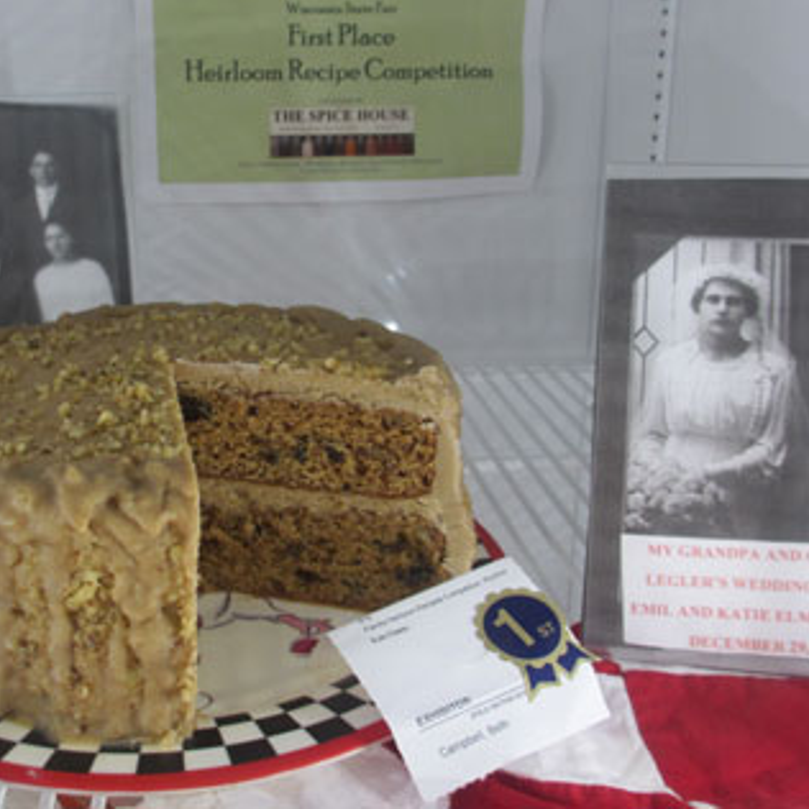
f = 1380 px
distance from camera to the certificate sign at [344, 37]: 94.9 centimetres
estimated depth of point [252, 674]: 80.1 centimetres
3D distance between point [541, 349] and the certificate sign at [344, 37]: 29.9 centimetres
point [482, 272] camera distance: 105.7 centimetres
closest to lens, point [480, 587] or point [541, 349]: point [480, 587]
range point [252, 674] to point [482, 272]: 39.2 centimetres
